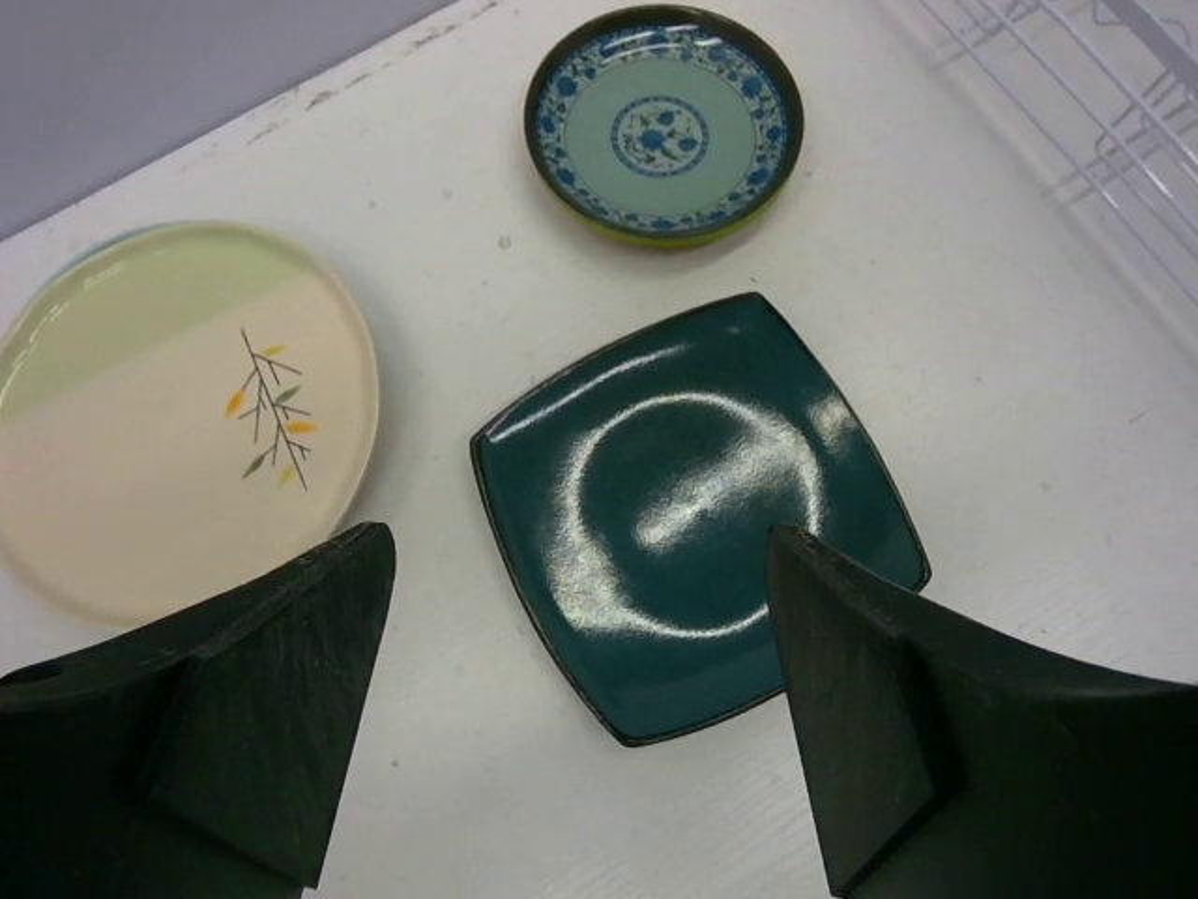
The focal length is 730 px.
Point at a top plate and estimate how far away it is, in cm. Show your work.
Pixel: (663, 113)
Edge pixels: (554, 48), (772, 194)
Span in the image = √((772 − 554)² + (194 − 48)²) = 262 px
Physical span ≈ 14.7 cm
Distance from the camera = focal length × physical span ÷ span in the image = 730 × 14.7 ÷ 262 = 41.0 cm
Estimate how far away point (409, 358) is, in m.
0.396
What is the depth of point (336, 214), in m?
0.416
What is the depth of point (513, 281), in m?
0.403
